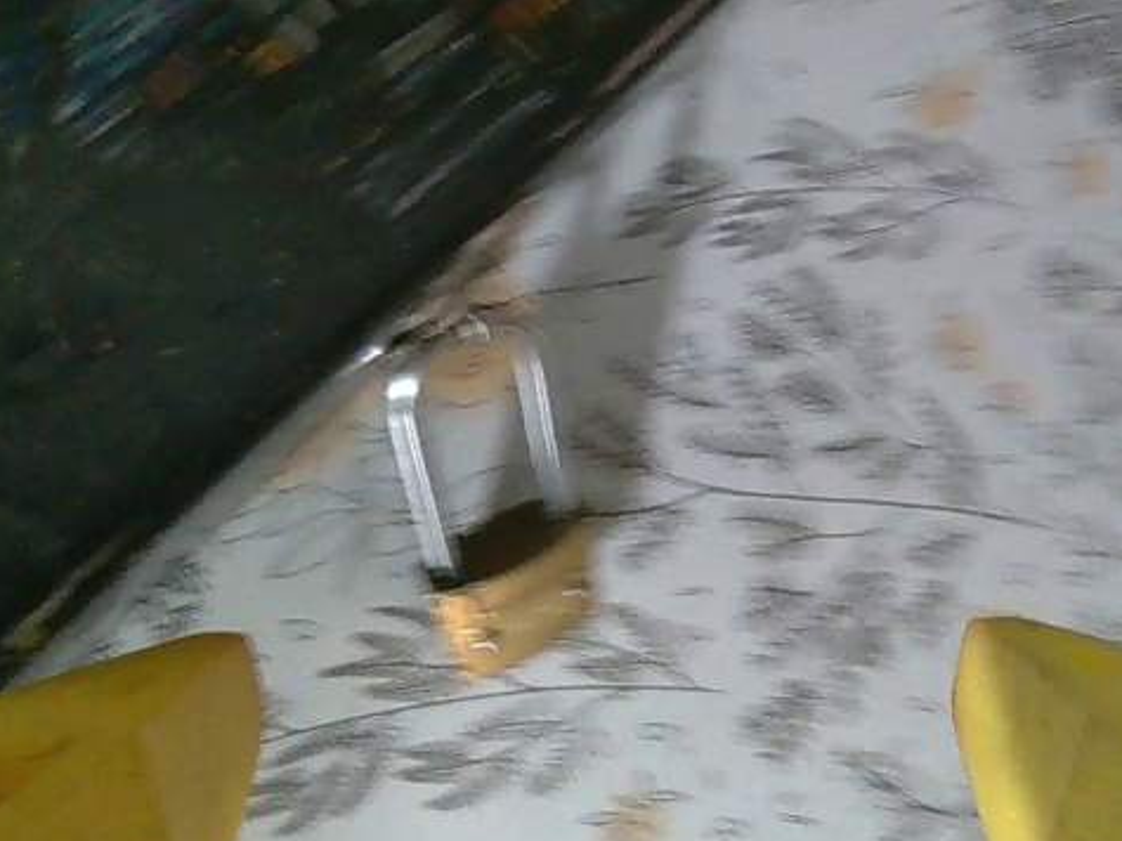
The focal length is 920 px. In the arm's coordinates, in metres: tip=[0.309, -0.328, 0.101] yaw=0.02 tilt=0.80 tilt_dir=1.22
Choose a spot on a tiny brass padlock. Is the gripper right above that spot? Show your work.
Tiny brass padlock: pixel (506, 589)
Where the gripper would land: (469, 648)
Error right in the image: about 0.004 m
Error up in the image: about 0.009 m
Image right, in the arm's axes = (cos(yaw), sin(yaw)) = (cos(0.02), sin(0.02)) = (1.000, 0.020)
Image up, in the arm's axes = (-sin(yaw), cos(yaw)) = (-0.020, 1.000)
Move = error right * image right + error up * image up = 0.004 * (1.000, 0.020) + 0.009 * (-0.020, 1.000) = (0.004, 0.009) m
New position = tip + move = (0.309, -0.328) + (0.004, 0.009) = (0.313, -0.319) m
Distance to move = sqrt(0.004^2 + 0.009^2) = 0.010 m
Lined up (within 0.02 m)? 0.010 < 0.02, so yes
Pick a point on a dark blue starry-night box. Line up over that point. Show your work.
Dark blue starry-night box: pixel (109, 126)
Where the gripper would land: (469, 648)
Error right in the image: about -0.051 m
Error up in the image: about 0.052 m
Image right, in the arm's axes = (cos(yaw), sin(yaw)) = (cos(0.02), sin(0.02)) = (1.000, 0.020)
Image up, in the arm's axes = (-sin(yaw), cos(yaw)) = (-0.020, 1.000)
Move = error right * image right + error up * image up = -0.051 * (1.000, 0.020) + 0.052 * (-0.020, 1.000) = (-0.052, 0.051) m
New position = tip + move = (0.309, -0.328) + (-0.052, 0.051) = (0.257, -0.277) m
Distance to move = sqrt((-0.052)^2 + 0.051^2) = 0.073 m
Lined up to begin with (within 0.02 m)? 0.073 >= 0.02, so no
